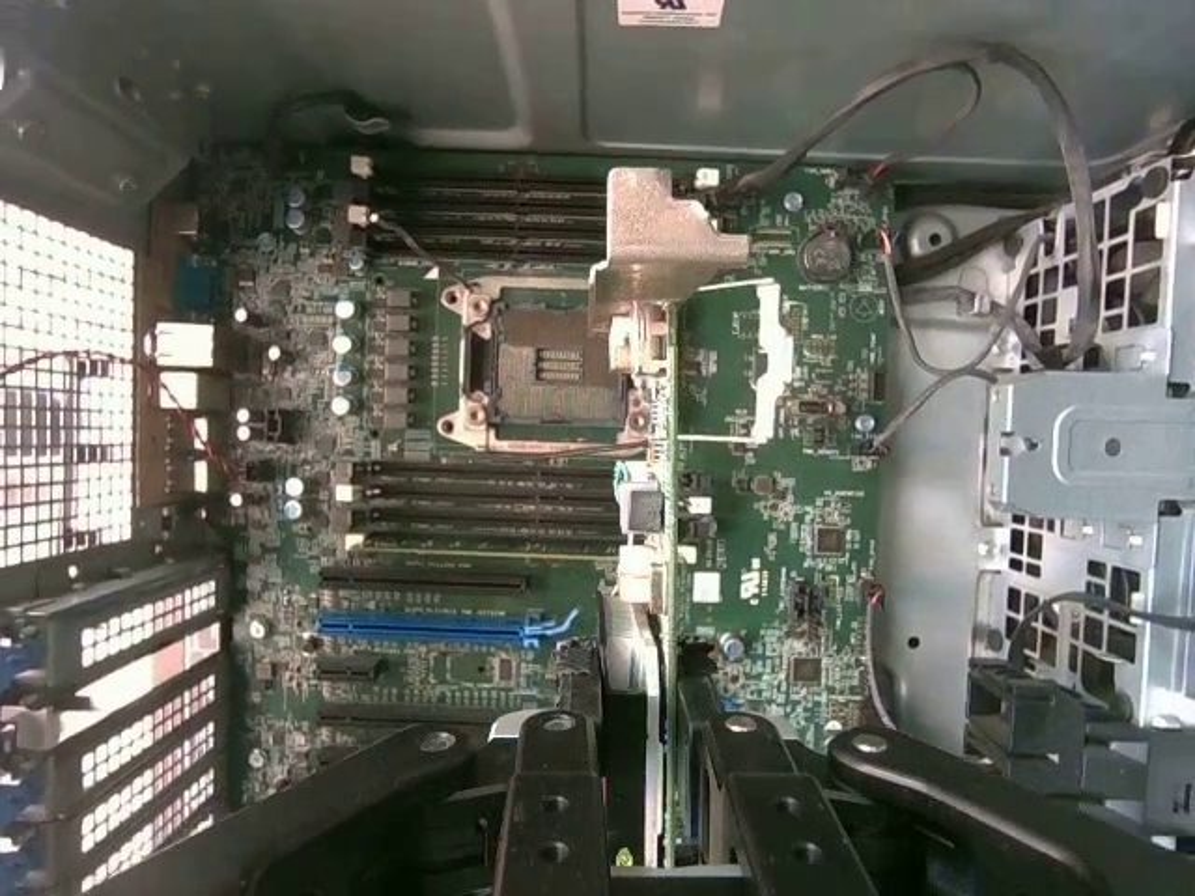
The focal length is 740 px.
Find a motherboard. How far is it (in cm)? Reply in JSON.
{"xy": [471, 480], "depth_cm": 32.0}
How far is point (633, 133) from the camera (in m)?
0.299
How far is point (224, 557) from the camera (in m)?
0.321
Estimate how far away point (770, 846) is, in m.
0.076
